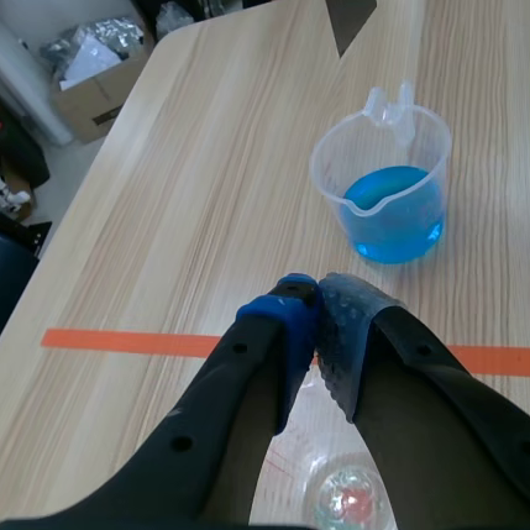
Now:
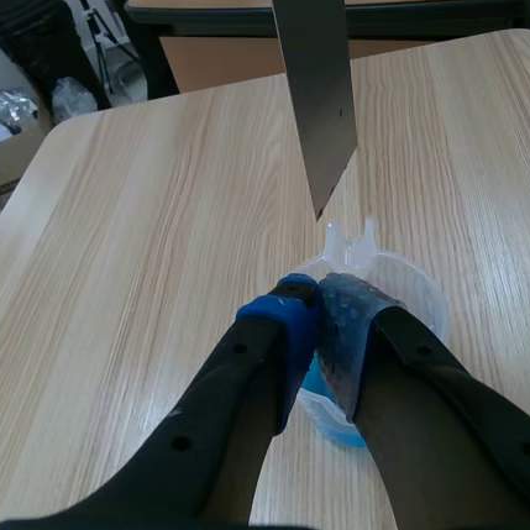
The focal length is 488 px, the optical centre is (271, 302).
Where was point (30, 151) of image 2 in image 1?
[136, 76]
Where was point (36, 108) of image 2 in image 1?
[142, 34]
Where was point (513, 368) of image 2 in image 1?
[518, 213]
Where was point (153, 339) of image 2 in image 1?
[237, 198]
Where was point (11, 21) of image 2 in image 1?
out of view
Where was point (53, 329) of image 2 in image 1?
[162, 193]
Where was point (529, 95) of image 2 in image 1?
out of view
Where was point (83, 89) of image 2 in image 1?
[184, 13]
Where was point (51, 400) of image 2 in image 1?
[160, 241]
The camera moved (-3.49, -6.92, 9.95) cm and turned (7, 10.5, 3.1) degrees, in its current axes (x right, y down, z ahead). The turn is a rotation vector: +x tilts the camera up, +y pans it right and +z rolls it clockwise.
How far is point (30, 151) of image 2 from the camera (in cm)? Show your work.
Same point in image 1: (136, 76)
Lens distortion: small
Without the rotation = (136, 76) rotated by (-7, -10.5, -3.1) degrees = (32, 142)
Disparity in y = 142 - 151 = -9 px, too small to triangulate
Depth ≈ 189.2 cm
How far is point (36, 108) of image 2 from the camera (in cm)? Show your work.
Same point in image 1: (142, 34)
Lens distortion: small
Without the rotation = (142, 34) rotated by (-7, -10.5, -3.1) degrees = (38, 102)
Disparity in y = 102 - 108 = -6 px, too small to triangulate
Depth ≈ 197.1 cm
